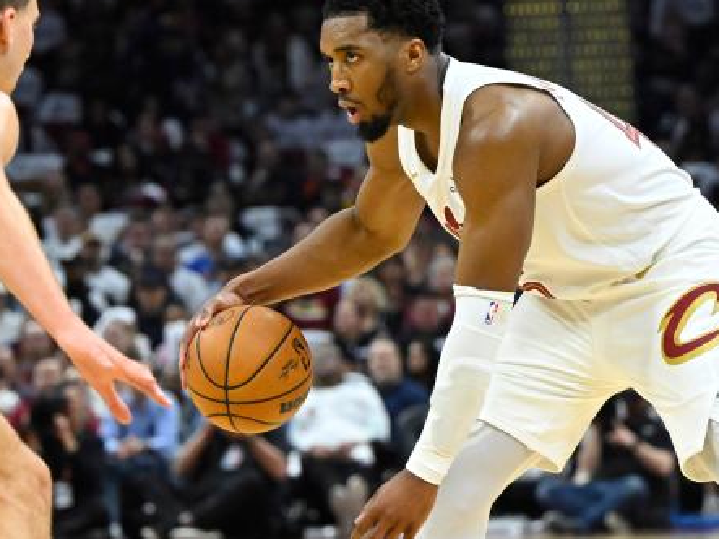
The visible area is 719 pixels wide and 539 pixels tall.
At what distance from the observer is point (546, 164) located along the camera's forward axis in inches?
170

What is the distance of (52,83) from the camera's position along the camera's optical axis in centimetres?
2015

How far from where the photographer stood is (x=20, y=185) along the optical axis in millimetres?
17789

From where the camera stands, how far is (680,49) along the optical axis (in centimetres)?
1916

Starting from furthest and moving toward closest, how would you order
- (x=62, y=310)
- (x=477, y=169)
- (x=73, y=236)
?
1. (x=73, y=236)
2. (x=477, y=169)
3. (x=62, y=310)

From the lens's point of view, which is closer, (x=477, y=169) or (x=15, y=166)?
(x=477, y=169)

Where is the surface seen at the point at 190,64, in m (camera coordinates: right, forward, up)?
(-1.76, 20.04, 2.13)

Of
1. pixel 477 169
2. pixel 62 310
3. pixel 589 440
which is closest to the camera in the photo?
pixel 62 310

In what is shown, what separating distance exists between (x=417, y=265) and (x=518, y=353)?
10355 millimetres

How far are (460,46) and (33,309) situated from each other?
16648 mm

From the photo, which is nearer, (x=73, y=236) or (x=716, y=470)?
(x=716, y=470)

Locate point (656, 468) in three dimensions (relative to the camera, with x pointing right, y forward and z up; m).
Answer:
(1.96, 12.71, -1.31)

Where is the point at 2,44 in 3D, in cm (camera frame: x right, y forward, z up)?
(-73, 392, 46)

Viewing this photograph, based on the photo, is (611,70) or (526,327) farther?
(611,70)

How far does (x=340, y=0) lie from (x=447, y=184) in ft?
1.56

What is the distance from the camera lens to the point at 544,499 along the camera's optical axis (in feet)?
41.9

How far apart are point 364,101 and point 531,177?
1.37 ft

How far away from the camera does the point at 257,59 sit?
20.0 m

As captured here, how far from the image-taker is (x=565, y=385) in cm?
448

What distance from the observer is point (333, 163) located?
17762mm

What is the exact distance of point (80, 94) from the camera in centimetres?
1971

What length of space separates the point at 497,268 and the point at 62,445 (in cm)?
905

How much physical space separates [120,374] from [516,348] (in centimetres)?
141
